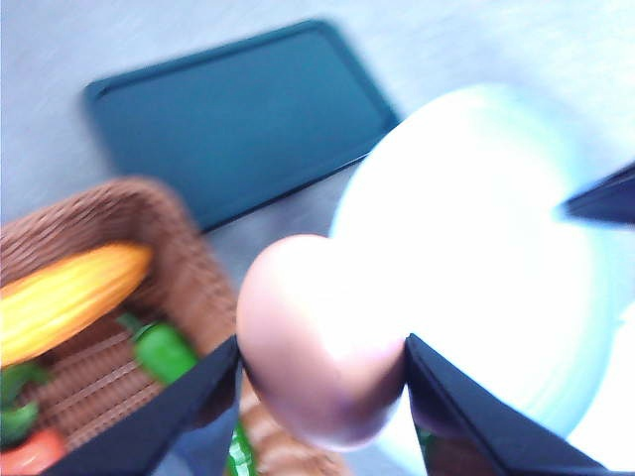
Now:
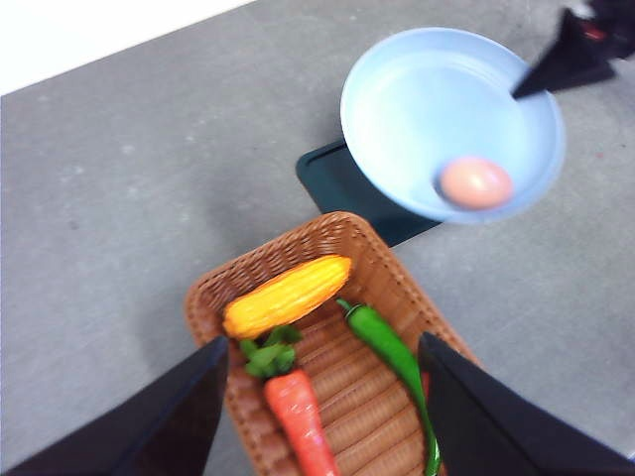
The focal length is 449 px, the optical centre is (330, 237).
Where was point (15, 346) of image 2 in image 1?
out of view
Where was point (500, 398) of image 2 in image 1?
on the gripper
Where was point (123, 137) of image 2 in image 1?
out of view
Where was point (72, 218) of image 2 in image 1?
out of view
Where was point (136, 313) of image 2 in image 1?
out of view
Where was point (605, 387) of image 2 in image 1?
hidden
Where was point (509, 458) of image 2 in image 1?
on the gripper
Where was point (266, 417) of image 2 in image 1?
out of view
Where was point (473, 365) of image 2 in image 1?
on the gripper
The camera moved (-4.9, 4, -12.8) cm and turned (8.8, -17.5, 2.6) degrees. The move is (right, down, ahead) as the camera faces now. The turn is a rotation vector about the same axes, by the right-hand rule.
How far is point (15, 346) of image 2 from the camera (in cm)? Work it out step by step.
In image 1: out of view, so can't triangulate
Depth by eye ~ 47.6 cm
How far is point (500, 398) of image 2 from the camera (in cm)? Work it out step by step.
In image 1: it moves with the camera, so can't triangulate
Depth by eye ~ 9.0 cm
